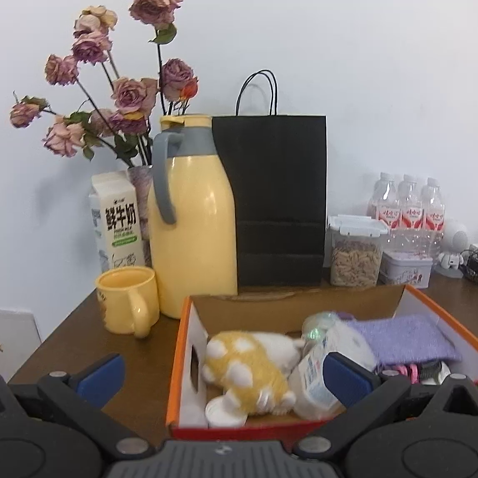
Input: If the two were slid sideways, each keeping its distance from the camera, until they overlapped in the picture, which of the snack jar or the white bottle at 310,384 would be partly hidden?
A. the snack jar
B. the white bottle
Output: A
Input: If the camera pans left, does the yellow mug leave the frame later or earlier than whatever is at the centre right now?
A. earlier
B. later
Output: B
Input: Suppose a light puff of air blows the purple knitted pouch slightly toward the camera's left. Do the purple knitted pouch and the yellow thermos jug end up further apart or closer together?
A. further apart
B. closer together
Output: B
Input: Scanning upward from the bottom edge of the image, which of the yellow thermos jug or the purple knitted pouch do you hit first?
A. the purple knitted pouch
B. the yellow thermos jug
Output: A
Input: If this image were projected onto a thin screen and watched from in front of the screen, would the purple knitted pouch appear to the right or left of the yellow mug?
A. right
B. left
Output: A
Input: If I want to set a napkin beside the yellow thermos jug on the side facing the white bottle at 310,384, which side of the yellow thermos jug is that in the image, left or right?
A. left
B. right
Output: B
